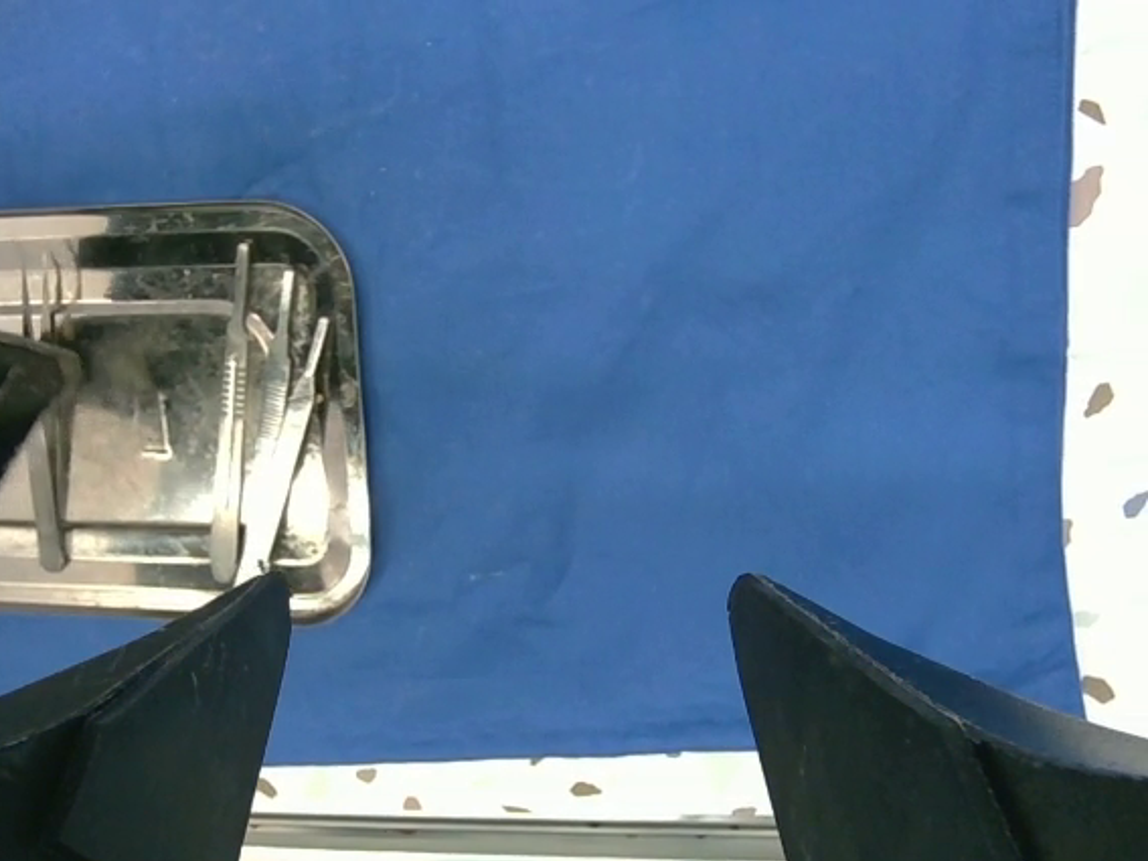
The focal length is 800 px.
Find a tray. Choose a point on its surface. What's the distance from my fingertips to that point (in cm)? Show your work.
Where the fingertips would meet: at (509, 595), depth ≈ 14.9 cm
Tray: at (173, 298), depth ≈ 30.8 cm
Forward = object depth - fingertip depth = 30.8 - 14.9 = 15.9 cm
Right of the fingertips ≈ -13.2 cm
Down from the fingertips ≈ -9.6 cm
Straight-line distance = sqrt(forward^2 + right^2 + down^2) = sqrt(15.9^2 + (-13.2)^2 + (-9.6)^2) = 22.8 cm
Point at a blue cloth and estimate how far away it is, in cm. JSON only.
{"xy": [709, 264], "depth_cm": 27.5}
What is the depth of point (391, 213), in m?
0.29
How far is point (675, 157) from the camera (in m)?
0.27
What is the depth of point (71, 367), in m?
0.32
